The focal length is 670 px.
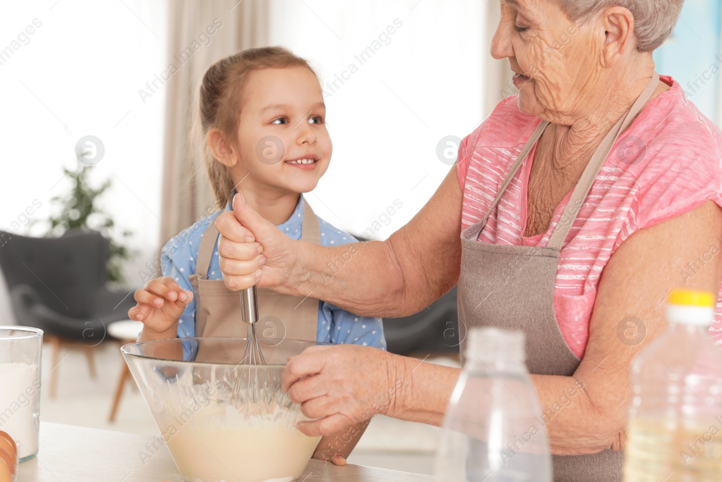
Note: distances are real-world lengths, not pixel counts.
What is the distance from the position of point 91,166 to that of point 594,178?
4041 millimetres

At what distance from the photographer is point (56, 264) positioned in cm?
418

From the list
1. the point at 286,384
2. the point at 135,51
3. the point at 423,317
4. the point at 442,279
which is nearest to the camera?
the point at 286,384

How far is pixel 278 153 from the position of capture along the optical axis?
145 centimetres

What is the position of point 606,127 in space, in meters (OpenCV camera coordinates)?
(0.39, -0.18, 1.05)

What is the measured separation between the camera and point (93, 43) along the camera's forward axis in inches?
177

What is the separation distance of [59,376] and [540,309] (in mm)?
4071

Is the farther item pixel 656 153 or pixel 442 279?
pixel 442 279

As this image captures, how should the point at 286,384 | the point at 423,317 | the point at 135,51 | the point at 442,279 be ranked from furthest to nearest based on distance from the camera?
the point at 135,51 > the point at 423,317 > the point at 442,279 > the point at 286,384

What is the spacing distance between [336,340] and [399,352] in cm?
230

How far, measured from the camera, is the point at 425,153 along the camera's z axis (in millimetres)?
4395

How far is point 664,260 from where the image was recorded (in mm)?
844

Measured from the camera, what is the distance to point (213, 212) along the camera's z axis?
66.1 inches

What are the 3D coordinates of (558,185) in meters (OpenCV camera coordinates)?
(0.33, -0.09, 1.10)

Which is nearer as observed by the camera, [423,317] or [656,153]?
[656,153]

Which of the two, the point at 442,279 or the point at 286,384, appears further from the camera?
the point at 442,279

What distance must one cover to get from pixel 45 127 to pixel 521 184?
4.08 meters

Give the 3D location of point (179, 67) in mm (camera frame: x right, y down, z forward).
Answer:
(-1273, -1214, 4695)

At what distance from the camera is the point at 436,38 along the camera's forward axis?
4.52 metres

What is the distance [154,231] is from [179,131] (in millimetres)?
721

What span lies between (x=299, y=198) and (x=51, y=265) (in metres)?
3.19

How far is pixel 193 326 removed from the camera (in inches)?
55.4

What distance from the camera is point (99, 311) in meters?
4.24
